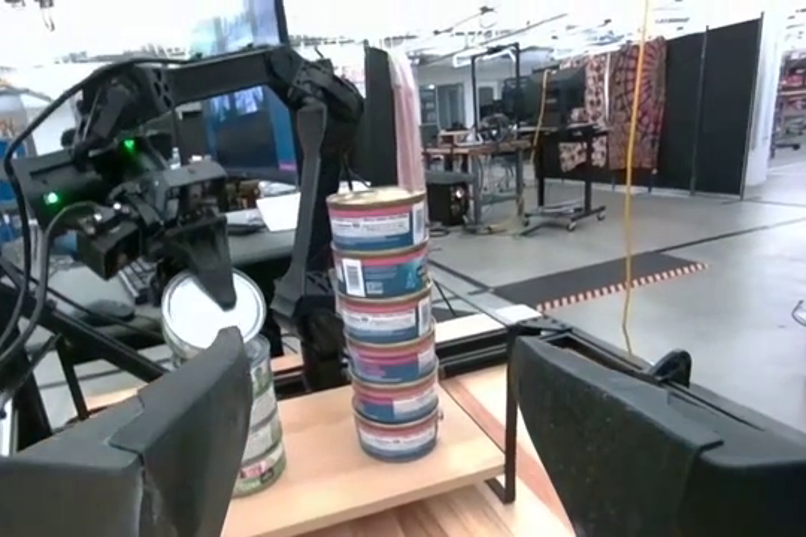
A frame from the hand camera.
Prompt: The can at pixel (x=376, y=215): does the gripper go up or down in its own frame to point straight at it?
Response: Go down.

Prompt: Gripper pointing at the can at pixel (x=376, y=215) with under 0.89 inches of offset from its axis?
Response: No.

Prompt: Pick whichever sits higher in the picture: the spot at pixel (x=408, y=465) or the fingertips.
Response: The fingertips are higher in the picture.

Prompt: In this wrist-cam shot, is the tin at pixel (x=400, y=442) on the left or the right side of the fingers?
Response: The tin at pixel (x=400, y=442)? right.

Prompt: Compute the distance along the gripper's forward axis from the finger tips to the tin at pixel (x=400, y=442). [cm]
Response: 26.7 centimeters ahead.

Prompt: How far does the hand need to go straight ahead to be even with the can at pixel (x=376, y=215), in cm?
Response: Roughly 27.6 centimeters ahead of the tips.

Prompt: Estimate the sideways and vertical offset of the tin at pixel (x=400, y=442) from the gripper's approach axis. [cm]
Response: You'd move 4.2 centimeters to the right and 24.5 centimeters down.

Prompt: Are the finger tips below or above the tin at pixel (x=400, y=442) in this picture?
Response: The finger tips appear above the tin at pixel (x=400, y=442) in the picture.

